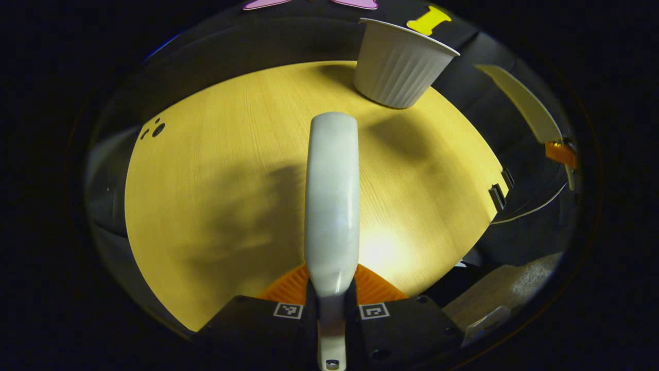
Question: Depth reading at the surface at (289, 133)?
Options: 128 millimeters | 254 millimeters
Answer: 254 millimeters

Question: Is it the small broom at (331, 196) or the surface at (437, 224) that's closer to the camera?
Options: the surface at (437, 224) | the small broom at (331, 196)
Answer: the small broom at (331, 196)

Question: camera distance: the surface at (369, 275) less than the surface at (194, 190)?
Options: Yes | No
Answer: Yes

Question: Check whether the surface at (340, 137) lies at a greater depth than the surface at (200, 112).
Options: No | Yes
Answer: No

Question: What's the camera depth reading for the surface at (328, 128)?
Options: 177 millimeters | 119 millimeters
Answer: 119 millimeters

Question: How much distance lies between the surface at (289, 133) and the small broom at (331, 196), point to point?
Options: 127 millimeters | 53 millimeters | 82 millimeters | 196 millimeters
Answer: 196 millimeters

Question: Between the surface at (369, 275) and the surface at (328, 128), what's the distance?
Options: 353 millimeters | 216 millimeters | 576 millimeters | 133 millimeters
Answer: 133 millimeters

